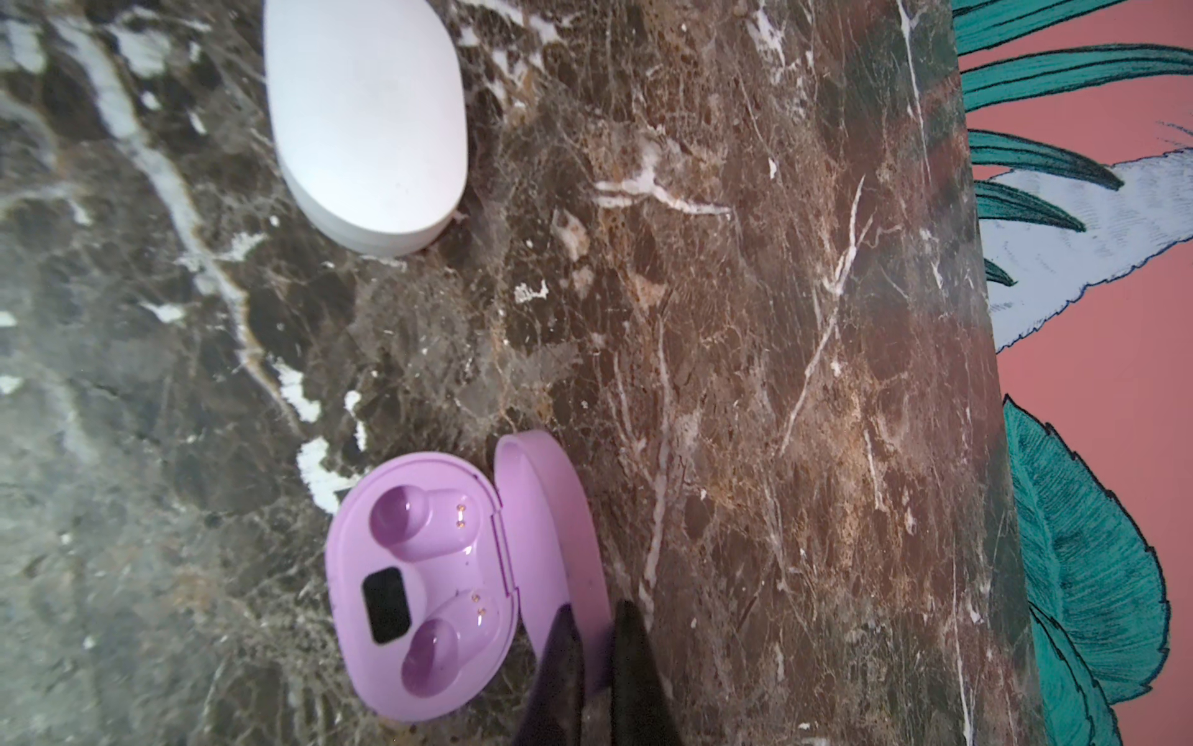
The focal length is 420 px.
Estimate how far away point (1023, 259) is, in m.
0.344
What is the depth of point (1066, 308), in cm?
32.9
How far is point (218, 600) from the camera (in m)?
0.095
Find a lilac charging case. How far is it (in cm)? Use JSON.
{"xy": [453, 552], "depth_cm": 10.6}
